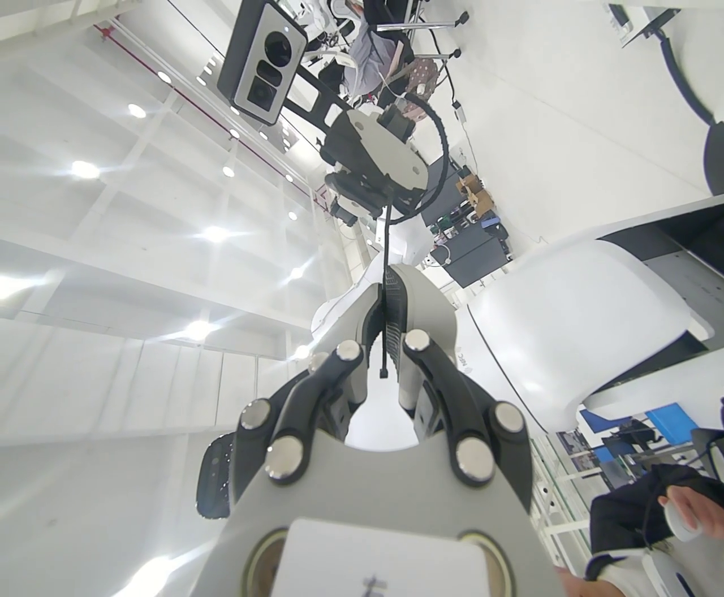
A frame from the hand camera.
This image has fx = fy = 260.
(1) Please tell me the depth of the spot at pixel <225, 229> as seen from the camera. Measure in meters. Number only.
Solution: 5.03
(2) Can you tell how far the spot at pixel <318, 42> is from the camera? Measure in meters. Number only.
Solution: 2.23
(3) Please tell me the depth of the spot at pixel <521, 151> as seen from the camera. Measure in meters. Number only.
Solution: 2.17
(4) distance camera the spot at pixel <465, 148>
Measure in meters. Number only.
Solution: 3.62
(5) Give me the range from the camera to the spot at pixel <132, 288>. Measure in meters. Number only.
Solution: 3.67
(6) How far is the spot at pixel <245, 295> from me, looking through this camera? Measure in meters. Number only.
Solution: 4.77
(7) how far is it the spot at pixel <318, 42> to the spot at pixel <465, 148>
Measure in meters. Number only.
Solution: 2.25
(8) Estimate how far the spot at pixel <245, 295> lies from the spot at pixel <302, 435> in the physical scene. Measure in meters. Number only.
Solution: 5.39
